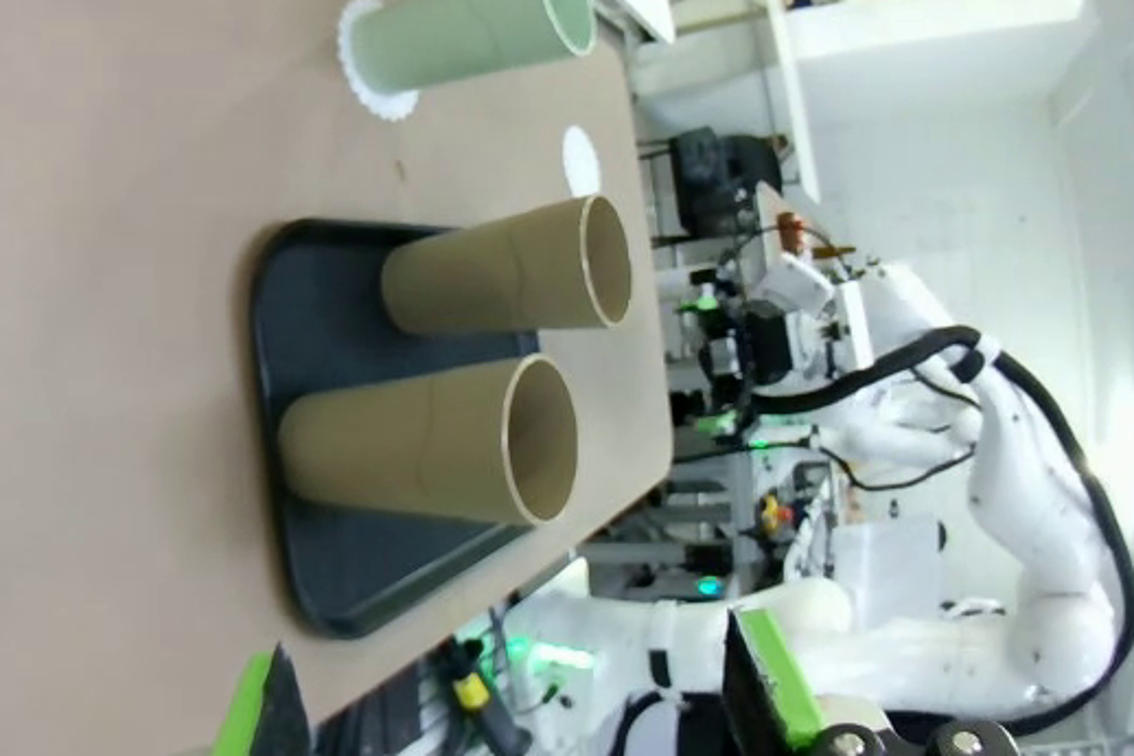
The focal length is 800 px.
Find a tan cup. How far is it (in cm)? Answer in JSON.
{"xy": [473, 443], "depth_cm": 36.5}
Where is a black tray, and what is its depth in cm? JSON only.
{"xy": [362, 566], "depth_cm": 50.5}
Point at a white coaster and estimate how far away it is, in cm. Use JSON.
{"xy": [390, 106], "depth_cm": 57.8}
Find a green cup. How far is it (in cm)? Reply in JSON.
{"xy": [517, 7], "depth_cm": 46.6}
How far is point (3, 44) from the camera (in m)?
0.312
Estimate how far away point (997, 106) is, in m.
3.806
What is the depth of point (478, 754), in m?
0.852
